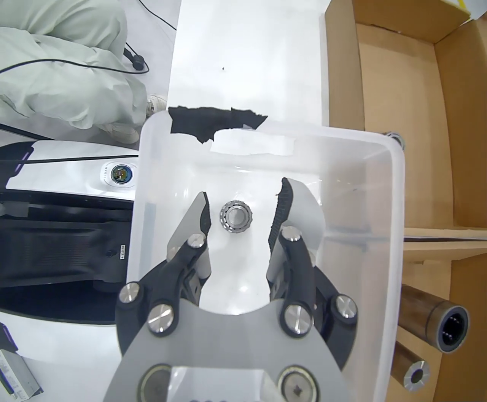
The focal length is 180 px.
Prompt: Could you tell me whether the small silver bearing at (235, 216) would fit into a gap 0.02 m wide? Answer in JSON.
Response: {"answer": false}

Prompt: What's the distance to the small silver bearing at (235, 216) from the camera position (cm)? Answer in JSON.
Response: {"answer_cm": 21}

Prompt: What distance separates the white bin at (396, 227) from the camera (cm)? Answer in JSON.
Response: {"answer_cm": 13}

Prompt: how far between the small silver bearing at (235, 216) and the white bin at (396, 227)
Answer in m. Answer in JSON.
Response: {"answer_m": 0.14}

